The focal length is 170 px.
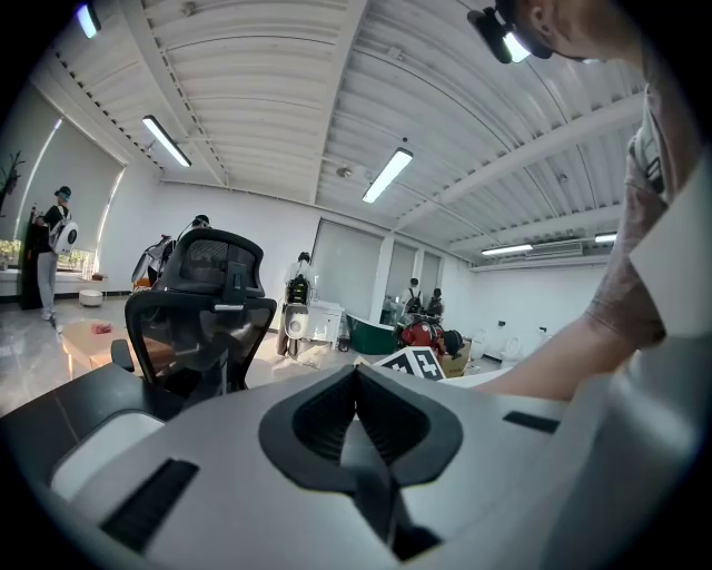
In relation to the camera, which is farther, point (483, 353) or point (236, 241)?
point (483, 353)

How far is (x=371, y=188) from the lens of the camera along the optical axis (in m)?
2.127

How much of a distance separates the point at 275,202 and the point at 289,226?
624mm

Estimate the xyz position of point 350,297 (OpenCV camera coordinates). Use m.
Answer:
(-0.119, 0.311, 3.736)

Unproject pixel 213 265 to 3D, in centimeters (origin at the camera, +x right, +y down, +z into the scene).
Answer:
(-40.1, -5.2, 38.5)

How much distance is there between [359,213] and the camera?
137.27 inches

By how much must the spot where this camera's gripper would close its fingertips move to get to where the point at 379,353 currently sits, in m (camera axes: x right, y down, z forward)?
(0.448, 1.292, 2.974)

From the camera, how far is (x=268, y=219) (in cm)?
305.4

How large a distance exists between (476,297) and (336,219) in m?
4.569

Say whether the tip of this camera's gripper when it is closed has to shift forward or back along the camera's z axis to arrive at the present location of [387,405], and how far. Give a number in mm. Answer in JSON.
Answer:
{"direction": "back", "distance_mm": 39}

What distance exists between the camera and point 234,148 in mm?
1819

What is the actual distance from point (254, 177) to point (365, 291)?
3331mm

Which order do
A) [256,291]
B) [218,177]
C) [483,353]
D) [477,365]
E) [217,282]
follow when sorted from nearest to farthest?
[217,282] → [256,291] → [218,177] → [477,365] → [483,353]

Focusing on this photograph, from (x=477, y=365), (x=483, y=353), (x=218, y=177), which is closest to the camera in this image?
(x=218, y=177)

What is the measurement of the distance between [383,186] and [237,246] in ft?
6.829

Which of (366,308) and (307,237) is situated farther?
(366,308)

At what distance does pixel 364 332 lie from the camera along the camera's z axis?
2.949 meters

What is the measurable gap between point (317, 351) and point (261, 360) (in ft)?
3.322

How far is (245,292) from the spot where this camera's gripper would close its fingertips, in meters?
0.478

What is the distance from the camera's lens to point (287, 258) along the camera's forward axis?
3.208 meters

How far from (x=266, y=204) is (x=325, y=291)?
2217 mm

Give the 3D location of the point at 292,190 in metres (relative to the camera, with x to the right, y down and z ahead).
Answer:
(-1.298, -1.883, 3.018)

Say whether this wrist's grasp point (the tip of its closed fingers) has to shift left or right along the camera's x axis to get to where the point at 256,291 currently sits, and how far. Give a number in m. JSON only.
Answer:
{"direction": "left", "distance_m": 0.360}

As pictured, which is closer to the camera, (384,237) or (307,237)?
(307,237)

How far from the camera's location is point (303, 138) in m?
1.709

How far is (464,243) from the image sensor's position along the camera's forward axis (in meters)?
3.679

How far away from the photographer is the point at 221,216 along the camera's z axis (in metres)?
2.719
